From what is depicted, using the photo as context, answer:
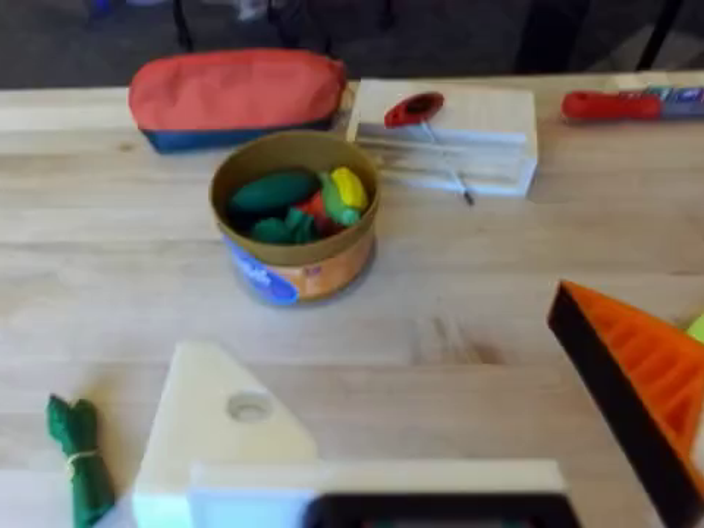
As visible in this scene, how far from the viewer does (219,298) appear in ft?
1.567

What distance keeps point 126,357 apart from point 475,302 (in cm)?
30.5

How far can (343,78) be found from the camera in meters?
0.590

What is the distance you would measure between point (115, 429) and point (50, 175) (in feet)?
1.080

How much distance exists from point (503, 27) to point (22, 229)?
241.8 centimetres

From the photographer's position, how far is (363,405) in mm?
417

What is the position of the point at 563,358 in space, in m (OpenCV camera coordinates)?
(0.169, 0.076, 0.444)

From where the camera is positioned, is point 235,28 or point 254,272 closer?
point 254,272

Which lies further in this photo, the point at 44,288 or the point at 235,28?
the point at 235,28

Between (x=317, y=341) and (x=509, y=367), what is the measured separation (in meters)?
0.156

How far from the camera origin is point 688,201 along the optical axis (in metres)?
0.552

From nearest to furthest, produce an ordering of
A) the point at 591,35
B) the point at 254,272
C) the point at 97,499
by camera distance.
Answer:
1. the point at 97,499
2. the point at 254,272
3. the point at 591,35

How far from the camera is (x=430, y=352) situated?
44.6 cm

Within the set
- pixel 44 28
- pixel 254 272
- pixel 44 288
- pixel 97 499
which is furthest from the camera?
pixel 44 28

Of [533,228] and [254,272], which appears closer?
[254,272]

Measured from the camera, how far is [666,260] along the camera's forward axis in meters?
0.506

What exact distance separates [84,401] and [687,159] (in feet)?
2.072

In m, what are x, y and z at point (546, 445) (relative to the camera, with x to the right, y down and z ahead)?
(0.141, 0.132, 0.401)

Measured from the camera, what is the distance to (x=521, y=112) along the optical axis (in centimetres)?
56.1

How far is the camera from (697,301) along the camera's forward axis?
47.9 centimetres

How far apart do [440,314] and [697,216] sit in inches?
10.93

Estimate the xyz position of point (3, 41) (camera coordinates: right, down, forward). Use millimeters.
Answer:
(-1730, -1105, 2534)

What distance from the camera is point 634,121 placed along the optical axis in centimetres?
62.9
